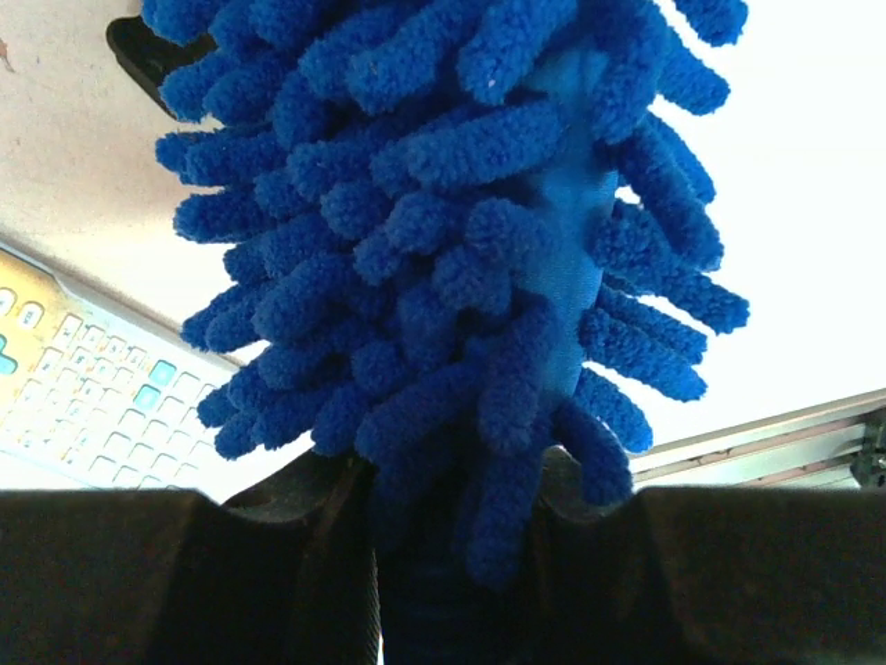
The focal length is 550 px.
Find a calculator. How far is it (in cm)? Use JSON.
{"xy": [103, 388], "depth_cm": 22.7}
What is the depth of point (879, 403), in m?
0.365
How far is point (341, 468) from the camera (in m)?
0.089
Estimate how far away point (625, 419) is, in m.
0.093
